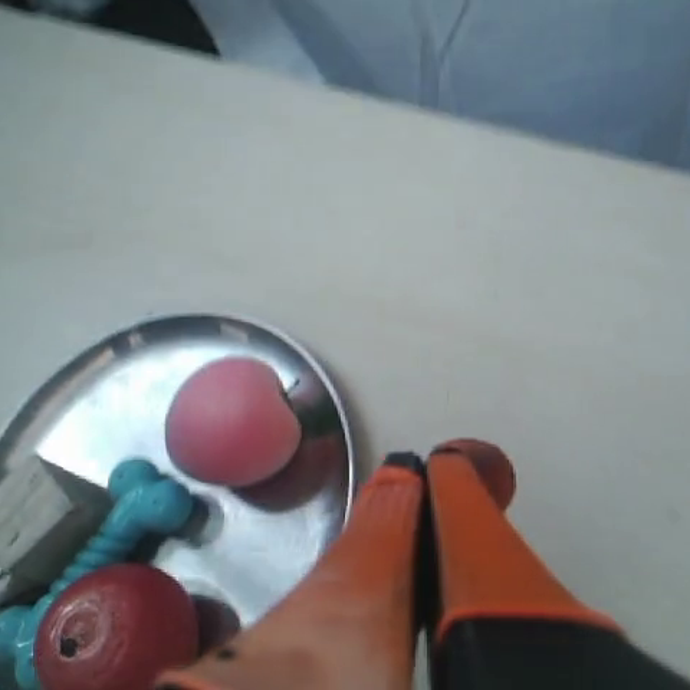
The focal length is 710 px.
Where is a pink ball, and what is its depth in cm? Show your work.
Location: (235, 420)
Edge pixels: (168, 452), (286, 399)
Size in the image = √((286 − 168)² + (452 − 399)²) = 129 px
Real size ≈ 7.5 cm
Depth = focal length × real size / size in the image = 710 × 7.5 / 129 = 41.3 cm
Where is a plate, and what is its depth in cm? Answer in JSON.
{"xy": [101, 387], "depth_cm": 50.1}
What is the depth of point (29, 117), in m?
0.66
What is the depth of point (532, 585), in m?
0.08
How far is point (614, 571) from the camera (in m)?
0.39
